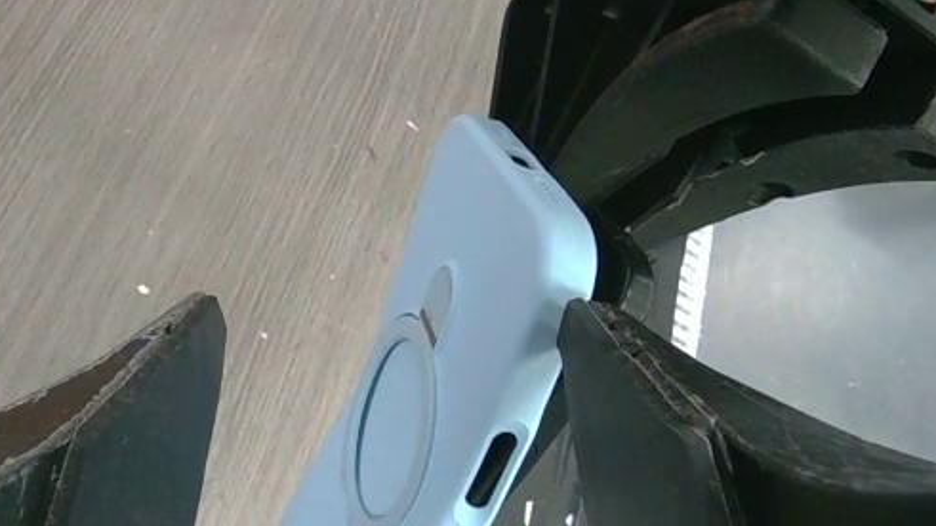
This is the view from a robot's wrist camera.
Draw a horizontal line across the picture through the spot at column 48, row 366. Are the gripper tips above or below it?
The gripper tips appear above the spot at column 48, row 366 in the picture.
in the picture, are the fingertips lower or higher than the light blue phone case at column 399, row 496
In the picture, the fingertips appear higher than the light blue phone case at column 399, row 496.
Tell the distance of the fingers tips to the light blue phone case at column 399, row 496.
Around 2.3 in to the light blue phone case at column 399, row 496.
